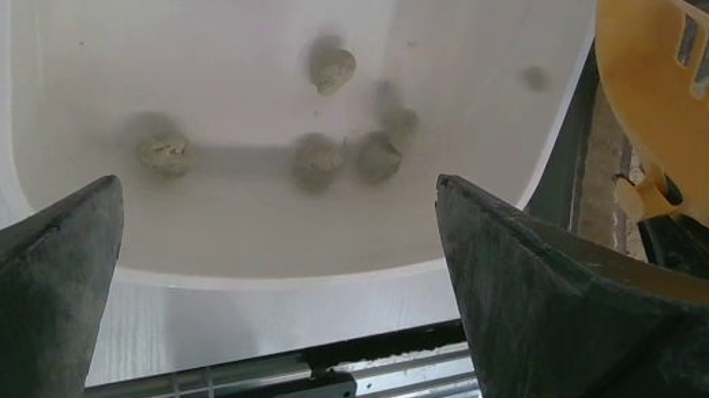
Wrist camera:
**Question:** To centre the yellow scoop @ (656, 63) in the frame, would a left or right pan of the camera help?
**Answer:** Right

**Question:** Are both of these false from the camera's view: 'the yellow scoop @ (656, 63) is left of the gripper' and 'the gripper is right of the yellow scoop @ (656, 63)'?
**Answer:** Yes

